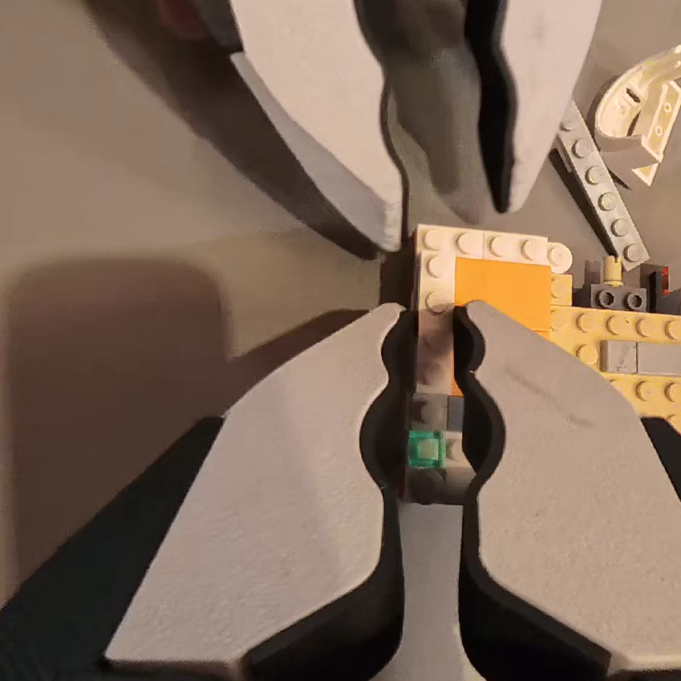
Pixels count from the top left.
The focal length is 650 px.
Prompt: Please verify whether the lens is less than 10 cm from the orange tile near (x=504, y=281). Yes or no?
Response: no

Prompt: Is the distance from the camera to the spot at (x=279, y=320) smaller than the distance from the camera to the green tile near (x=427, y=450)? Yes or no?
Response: no

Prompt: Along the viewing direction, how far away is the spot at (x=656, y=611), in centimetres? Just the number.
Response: 6.3

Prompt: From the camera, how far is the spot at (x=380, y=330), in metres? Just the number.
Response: 0.116

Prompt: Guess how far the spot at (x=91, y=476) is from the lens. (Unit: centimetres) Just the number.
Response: 16.1

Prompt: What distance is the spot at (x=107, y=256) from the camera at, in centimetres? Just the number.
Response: 16.9

